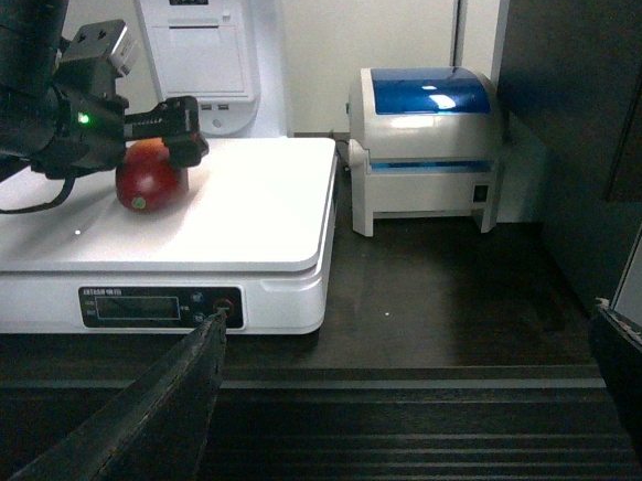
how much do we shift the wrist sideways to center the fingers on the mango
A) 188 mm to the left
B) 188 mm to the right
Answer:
A)
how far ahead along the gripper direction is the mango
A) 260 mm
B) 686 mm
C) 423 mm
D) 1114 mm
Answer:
A)
